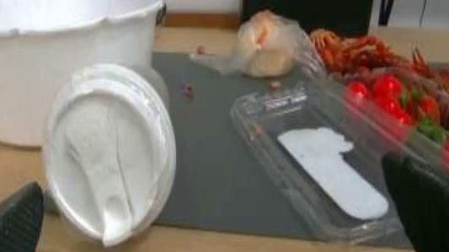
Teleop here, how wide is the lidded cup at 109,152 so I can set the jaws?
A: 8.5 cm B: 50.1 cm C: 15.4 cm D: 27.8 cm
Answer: A
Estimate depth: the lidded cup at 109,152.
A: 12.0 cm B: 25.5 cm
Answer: B
